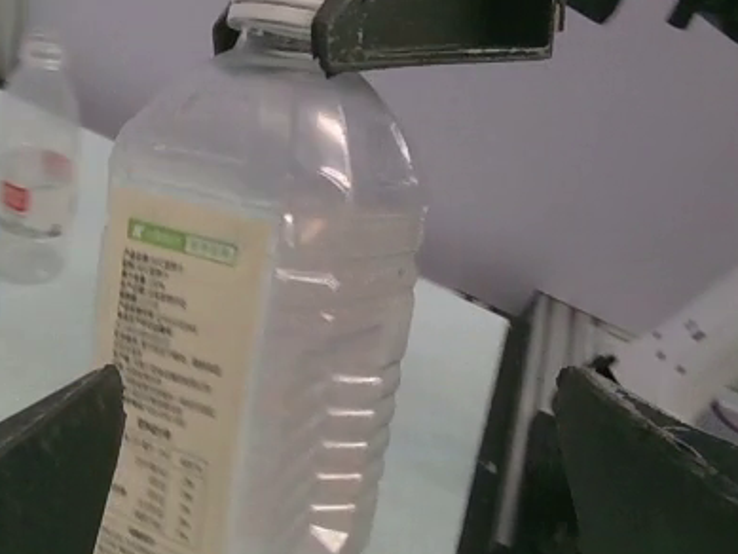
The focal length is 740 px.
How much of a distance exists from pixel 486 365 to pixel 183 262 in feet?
2.054

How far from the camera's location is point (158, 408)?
18.9cm

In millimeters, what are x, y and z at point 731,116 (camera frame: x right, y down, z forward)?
(360, -159, 749)

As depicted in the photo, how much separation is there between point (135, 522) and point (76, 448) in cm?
8.2

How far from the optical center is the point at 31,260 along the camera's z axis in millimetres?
634

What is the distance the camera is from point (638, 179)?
804mm

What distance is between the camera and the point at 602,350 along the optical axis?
0.862 metres

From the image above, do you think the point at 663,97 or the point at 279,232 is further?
the point at 663,97

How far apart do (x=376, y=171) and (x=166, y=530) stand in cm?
10.9

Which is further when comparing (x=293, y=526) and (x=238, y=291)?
(x=293, y=526)

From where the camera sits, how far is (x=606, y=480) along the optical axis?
0.123m

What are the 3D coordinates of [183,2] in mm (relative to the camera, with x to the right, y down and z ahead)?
(-209, -307, 831)

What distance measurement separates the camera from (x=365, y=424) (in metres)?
0.217

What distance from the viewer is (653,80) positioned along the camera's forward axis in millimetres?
750

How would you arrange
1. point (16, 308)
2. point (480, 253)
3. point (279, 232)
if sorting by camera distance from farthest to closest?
1. point (480, 253)
2. point (16, 308)
3. point (279, 232)

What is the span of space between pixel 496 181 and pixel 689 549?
0.772 meters

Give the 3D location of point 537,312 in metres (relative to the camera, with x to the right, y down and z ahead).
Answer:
(0.198, 0.042, 0.877)

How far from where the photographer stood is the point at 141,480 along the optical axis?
19.3 centimetres

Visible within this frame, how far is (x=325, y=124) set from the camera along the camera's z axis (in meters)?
0.186

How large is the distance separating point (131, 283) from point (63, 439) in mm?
77

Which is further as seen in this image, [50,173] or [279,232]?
[50,173]

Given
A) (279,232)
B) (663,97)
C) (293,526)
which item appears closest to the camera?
(279,232)

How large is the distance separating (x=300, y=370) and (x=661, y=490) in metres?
0.106
